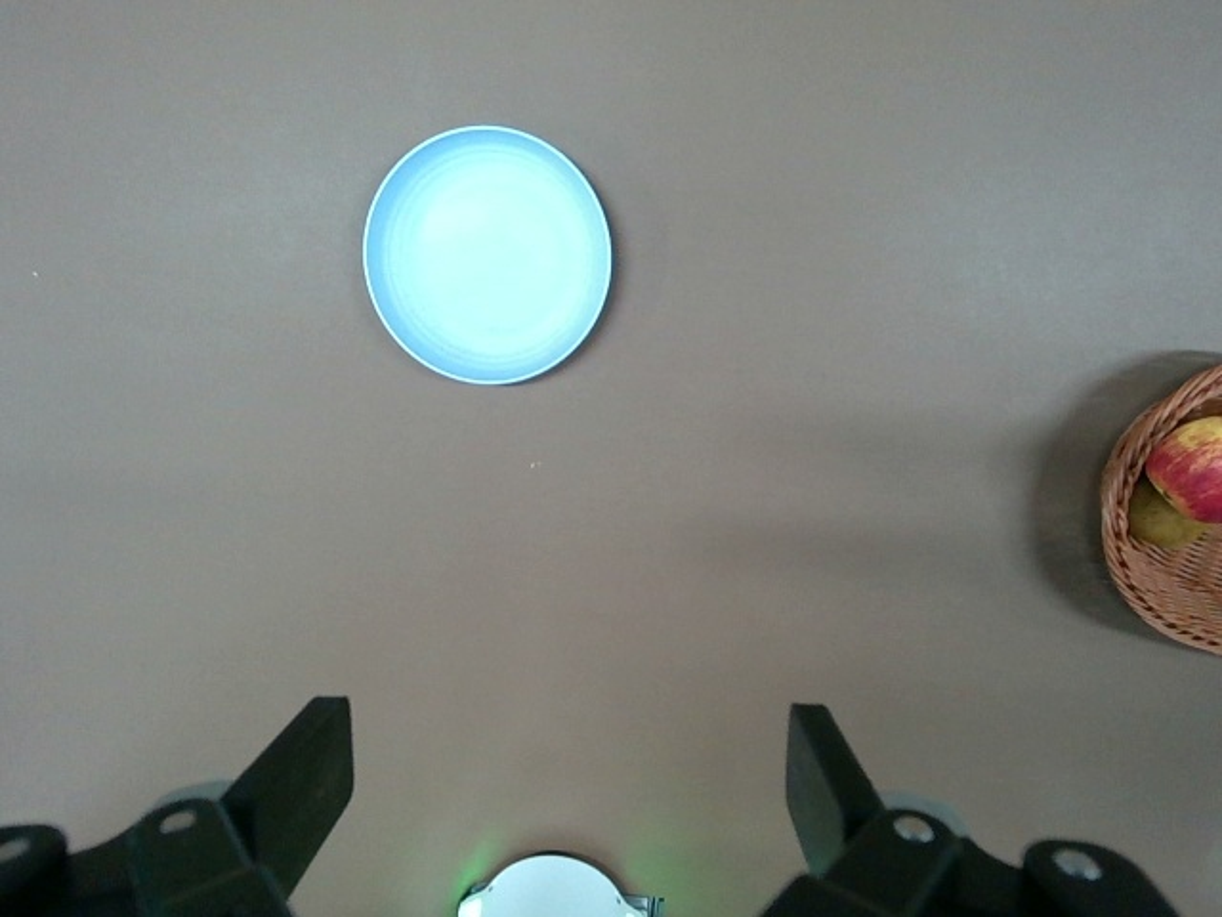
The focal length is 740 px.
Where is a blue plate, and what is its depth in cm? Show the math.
Location: (487, 255)
Edge pixels: (487, 127), (487, 384)
Apparent span = 384 - 127 = 257 px
True span ≈ 19.8 cm
Depth = focal length * true span / apparent span = 740 * 19.8 / 257 = 57.0 cm
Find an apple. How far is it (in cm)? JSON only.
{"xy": [1194, 472], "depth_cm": 51.4}
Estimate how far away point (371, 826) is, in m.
0.729
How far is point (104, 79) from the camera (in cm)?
58.9
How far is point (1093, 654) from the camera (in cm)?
66.3
